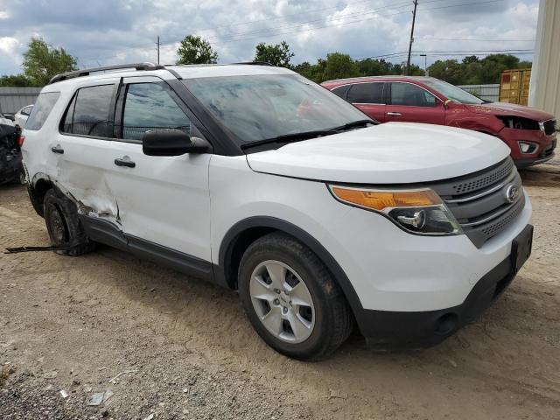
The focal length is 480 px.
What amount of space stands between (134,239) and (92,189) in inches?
27.7

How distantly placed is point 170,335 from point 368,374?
4.60 ft

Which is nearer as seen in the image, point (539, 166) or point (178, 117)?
point (178, 117)

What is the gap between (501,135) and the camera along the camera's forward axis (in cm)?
746

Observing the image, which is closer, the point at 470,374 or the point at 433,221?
the point at 433,221

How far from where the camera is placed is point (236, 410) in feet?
8.40

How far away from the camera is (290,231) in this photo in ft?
8.58

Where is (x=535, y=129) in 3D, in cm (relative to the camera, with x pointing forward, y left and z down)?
(734, -395, -124)

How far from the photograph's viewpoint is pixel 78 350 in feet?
10.5

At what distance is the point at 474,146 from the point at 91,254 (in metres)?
3.93

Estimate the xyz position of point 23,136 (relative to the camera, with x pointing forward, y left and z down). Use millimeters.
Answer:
(5133, 2771, -788)

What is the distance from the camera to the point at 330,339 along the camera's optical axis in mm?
2658

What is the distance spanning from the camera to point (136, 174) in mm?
3547

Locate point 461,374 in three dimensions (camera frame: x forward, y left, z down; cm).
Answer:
(278, -106, 96)

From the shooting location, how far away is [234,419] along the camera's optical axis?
8.18 ft

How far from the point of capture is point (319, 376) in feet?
9.18

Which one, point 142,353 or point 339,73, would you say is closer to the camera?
point 142,353

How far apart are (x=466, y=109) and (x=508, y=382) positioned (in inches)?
236

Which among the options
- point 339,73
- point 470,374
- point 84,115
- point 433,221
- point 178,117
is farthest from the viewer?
point 339,73

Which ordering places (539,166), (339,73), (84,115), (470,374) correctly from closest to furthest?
1. (470,374)
2. (84,115)
3. (539,166)
4. (339,73)

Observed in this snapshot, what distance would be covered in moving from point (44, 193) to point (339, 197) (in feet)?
12.7

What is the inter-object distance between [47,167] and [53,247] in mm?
843

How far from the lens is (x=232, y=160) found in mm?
2910
